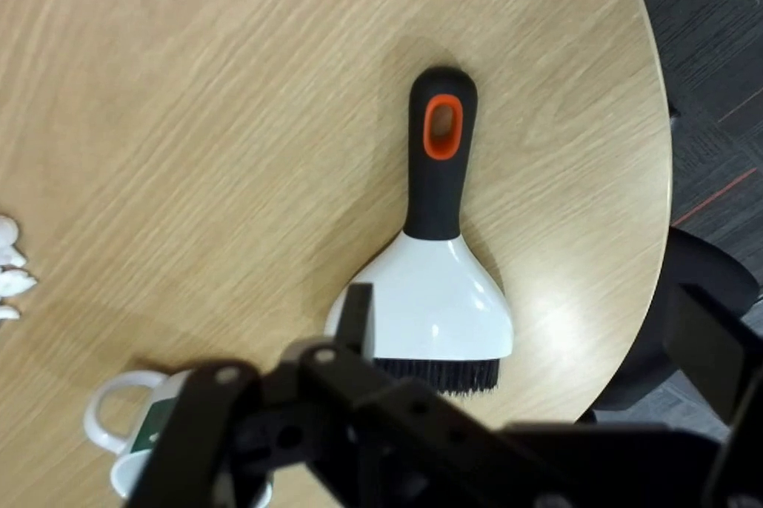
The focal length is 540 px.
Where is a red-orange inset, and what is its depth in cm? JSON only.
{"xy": [440, 144], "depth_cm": 30.0}
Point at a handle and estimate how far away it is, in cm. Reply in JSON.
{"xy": [444, 95], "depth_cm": 28.5}
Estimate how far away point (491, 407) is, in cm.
50.6
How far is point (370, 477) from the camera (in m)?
0.098
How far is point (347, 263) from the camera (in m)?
0.388
